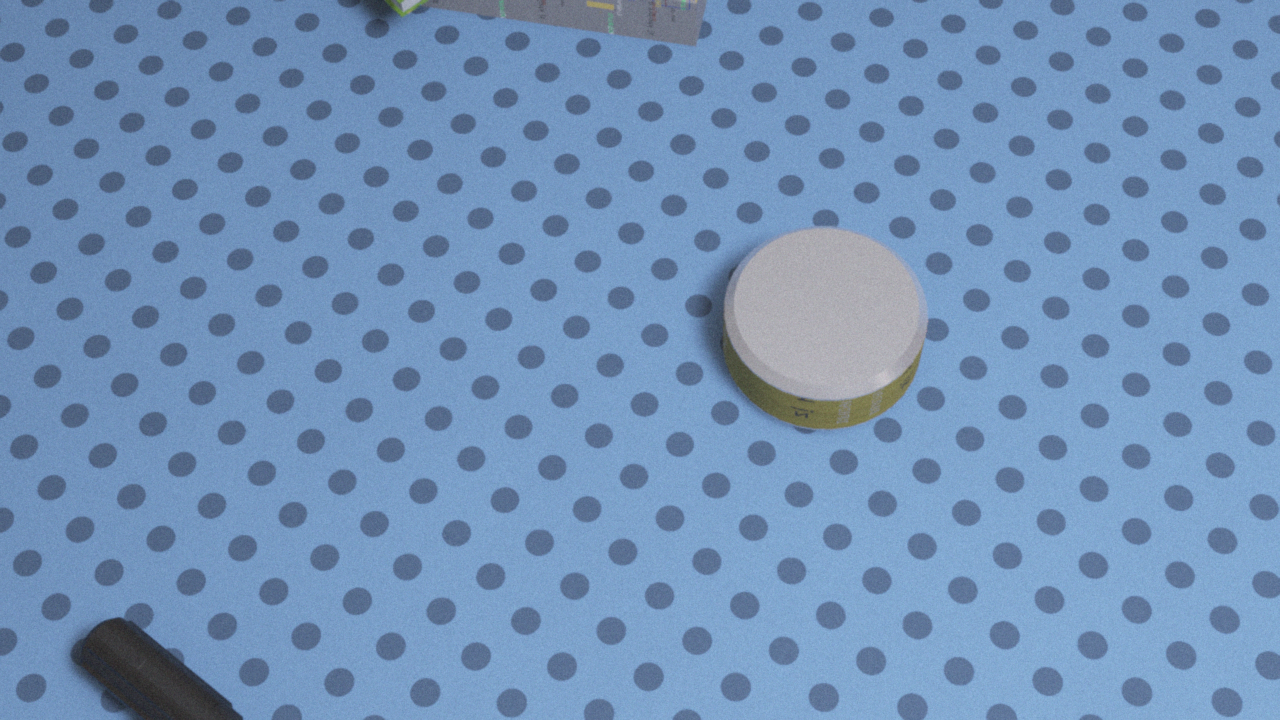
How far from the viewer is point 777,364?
753mm

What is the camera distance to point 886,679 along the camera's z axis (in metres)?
0.722

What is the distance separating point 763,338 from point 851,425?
5.4 cm

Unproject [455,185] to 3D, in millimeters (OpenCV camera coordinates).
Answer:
(-84, -80, 843)

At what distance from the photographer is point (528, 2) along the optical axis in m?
0.877

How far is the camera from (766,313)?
765 mm

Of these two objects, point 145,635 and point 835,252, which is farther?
point 835,252

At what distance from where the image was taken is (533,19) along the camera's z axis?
887 mm

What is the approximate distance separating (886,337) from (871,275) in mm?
31

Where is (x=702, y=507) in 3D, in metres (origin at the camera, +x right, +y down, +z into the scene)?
(0.026, 0.061, 0.760)

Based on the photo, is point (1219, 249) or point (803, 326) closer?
point (803, 326)

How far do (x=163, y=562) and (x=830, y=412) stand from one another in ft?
0.918

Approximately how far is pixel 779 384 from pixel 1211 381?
0.622 ft

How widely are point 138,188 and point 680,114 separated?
0.827 ft

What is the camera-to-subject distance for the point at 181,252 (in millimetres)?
828

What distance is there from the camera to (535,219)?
833 mm

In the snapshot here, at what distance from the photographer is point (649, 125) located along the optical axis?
85.8 cm

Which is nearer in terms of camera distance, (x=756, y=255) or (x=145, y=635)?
(x=145, y=635)

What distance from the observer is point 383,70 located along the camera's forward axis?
87.8 cm

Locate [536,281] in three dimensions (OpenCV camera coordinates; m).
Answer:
(-0.046, -0.035, 0.817)

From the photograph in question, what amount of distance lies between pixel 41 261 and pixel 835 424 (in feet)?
1.188
